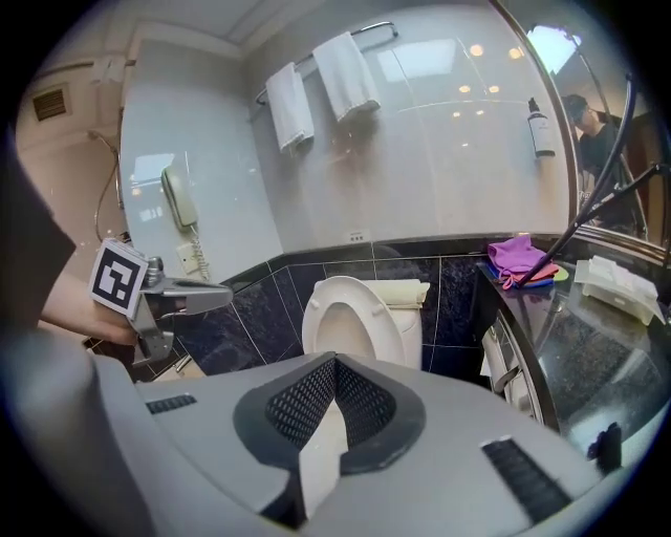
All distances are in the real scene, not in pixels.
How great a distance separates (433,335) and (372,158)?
0.705m

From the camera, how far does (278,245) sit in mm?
762

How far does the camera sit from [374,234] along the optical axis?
537 millimetres

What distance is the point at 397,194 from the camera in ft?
1.470

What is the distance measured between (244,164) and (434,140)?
2.437 ft

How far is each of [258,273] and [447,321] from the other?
2.670 feet

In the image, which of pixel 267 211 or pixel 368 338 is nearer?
pixel 368 338

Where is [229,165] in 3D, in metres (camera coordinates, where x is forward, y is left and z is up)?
(0.508, 0.448, 0.457)

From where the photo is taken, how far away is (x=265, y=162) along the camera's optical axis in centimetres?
61.0

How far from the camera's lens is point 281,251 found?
0.778 m

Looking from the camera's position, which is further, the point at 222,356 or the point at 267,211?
the point at 267,211

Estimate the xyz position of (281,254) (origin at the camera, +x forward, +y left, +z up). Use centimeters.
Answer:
(77.8, 27.9, 10.2)

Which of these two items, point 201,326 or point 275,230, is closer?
point 201,326

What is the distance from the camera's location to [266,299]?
69.7 centimetres

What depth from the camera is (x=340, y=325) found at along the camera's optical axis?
49.2 cm

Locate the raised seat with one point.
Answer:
(352, 313)

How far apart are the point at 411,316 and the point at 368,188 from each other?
1.448 ft

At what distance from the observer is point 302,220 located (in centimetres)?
65.3
